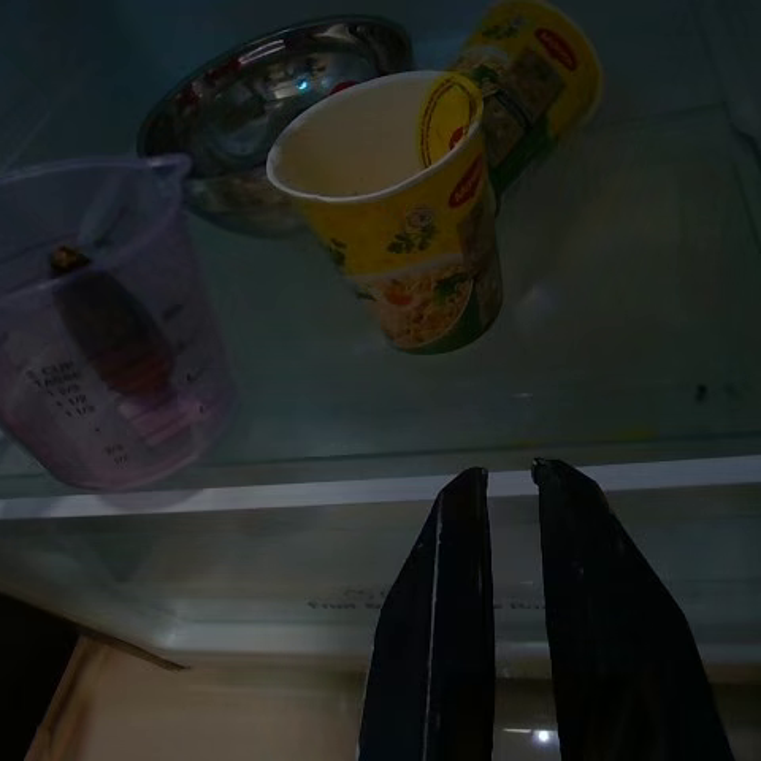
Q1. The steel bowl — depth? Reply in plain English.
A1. About 41 cm from the camera.

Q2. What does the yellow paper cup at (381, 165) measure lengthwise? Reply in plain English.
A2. 12 cm end to end.

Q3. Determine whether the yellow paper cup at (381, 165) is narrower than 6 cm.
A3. no

